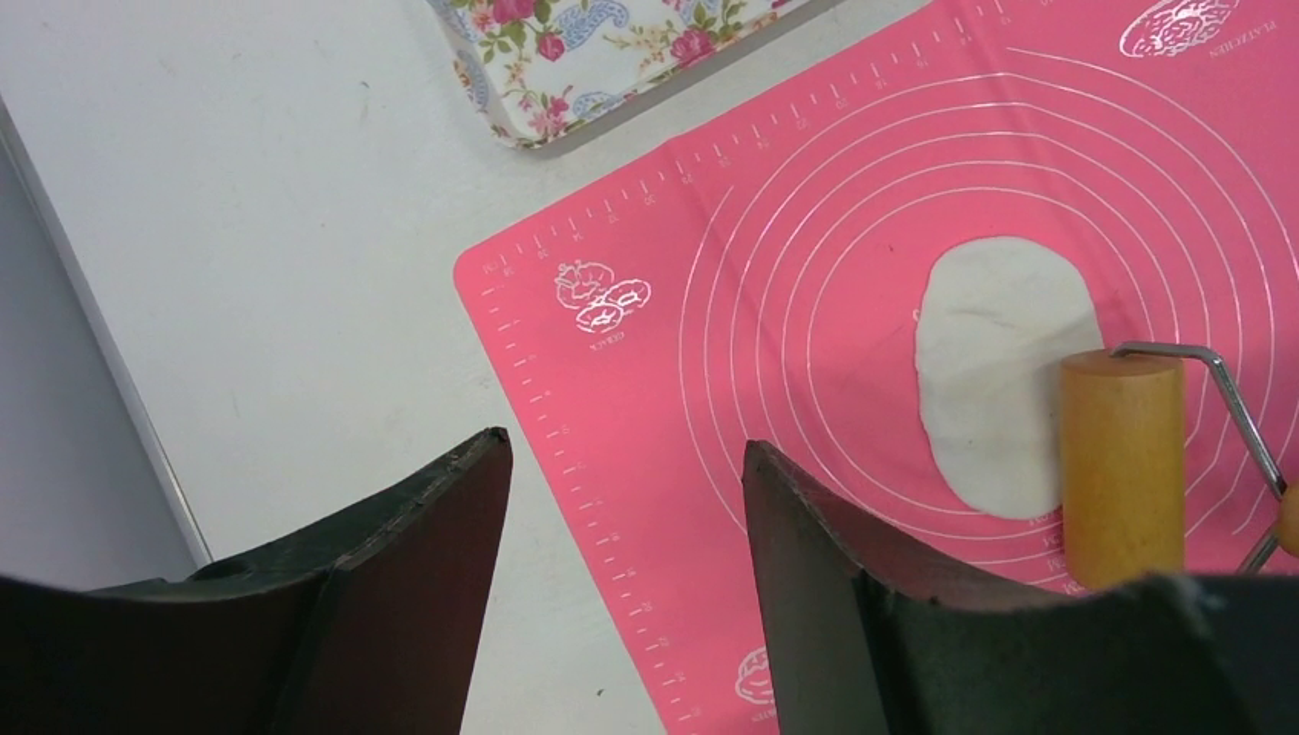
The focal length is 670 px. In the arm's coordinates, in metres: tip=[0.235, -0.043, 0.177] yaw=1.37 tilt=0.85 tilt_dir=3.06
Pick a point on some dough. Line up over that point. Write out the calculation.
Dough: pixel (1008, 313)
Where the gripper would land: (687, 394)
Error right in the image ≈ 0.142 m
Error up in the image ≈ 0.039 m
Image right, in the arm's axes = (cos(yaw), sin(yaw)) = (cos(1.37), sin(1.37)) = (0.199, 0.980)
Image up, in the arm's axes = (-sin(yaw), cos(yaw)) = (-0.980, 0.199)
Move = error right × image right + error up × image up = 0.142 × (0.199, 0.980) + 0.039 × (-0.980, 0.199) = (-0.010, 0.147) m
New position = tip + move = (0.235, -0.043) + (-0.010, 0.147) = (0.225, 0.104) m
Distance to move = √((-0.010)² + 0.147²) = 0.147 m
Lined up before moving (within 0.02 m)? 0.147 ≥ 0.02, so no
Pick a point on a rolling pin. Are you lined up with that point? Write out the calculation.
Rolling pin: pixel (1120, 383)
Where the gripper would land: (687, 394)
Error right in the image ≈ 0.163 m
Error up in the image ≈ 0.011 m
Image right, in the arm's axes = (cos(yaw), sin(yaw)) = (cos(1.37), sin(1.37)) = (0.199, 0.980)
Image up, in the arm's axes = (-sin(yaw), cos(yaw)) = (-0.980, 0.199)
Move = error right × image right + error up × image up = 0.163 × (0.199, 0.980) + 0.011 × (-0.980, 0.199) = (0.022, 0.162) m
New position = tip + move = (0.235, -0.043) + (0.022, 0.162) = (0.257, 0.119) m
Distance to move = √(0.022² + 0.162²) = 0.163 m
Lined up (within 0.02 m)? 0.163 ≥ 0.02, so no
